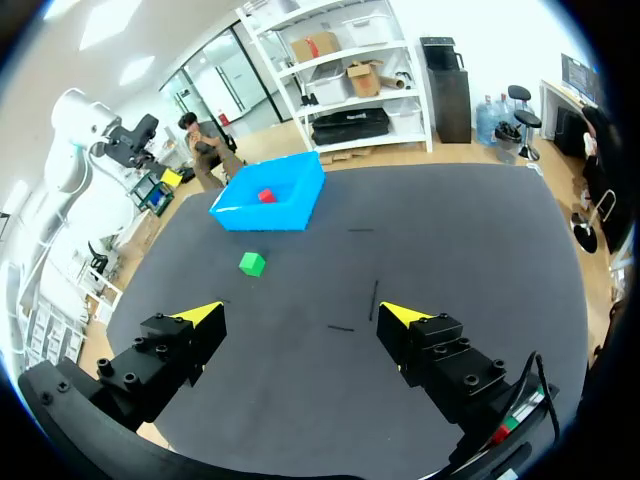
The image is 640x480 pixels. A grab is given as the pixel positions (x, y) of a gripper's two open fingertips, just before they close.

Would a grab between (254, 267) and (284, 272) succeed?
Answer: No

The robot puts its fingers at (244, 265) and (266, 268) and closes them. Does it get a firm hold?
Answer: Yes

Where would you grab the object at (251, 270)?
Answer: [[245, 277], [263, 255]]

